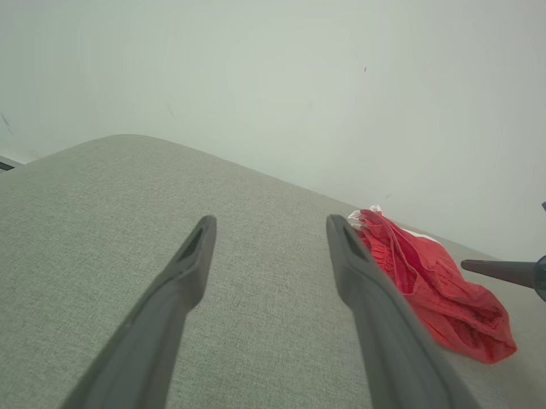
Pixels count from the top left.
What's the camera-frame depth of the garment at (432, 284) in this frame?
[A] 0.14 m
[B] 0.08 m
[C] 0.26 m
C
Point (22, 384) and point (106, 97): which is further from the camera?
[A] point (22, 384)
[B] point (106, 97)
B
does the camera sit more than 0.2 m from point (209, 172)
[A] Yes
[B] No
A
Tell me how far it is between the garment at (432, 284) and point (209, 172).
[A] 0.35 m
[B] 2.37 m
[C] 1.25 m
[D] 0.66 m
A
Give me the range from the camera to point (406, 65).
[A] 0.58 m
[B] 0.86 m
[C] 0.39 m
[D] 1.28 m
A
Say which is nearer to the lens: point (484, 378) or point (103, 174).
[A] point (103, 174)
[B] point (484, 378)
B
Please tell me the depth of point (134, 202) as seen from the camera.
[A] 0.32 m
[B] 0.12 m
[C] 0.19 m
A
